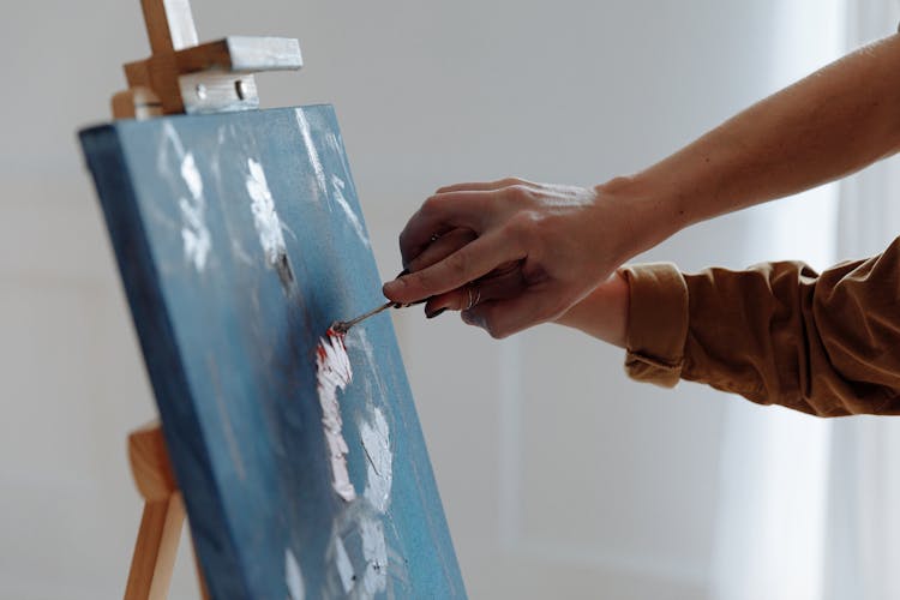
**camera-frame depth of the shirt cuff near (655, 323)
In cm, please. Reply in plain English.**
About 118.1 cm from the camera.

